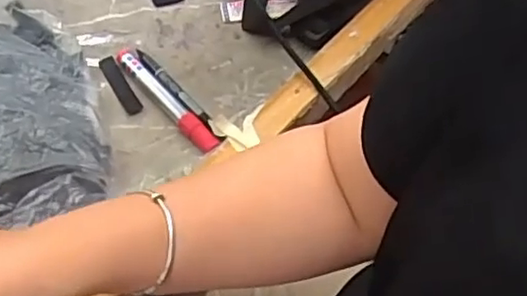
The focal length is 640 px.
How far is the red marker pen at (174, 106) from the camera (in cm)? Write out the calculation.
Edges: (123, 48), (215, 147)
Real size across the view ≈ 11.7 cm
Apparent size = √((215 - 123)² + (147 - 48)²) = 135 px
Depth = focal length · real size / apparent size = 640 · 11.7 / 135 = 55.5 cm
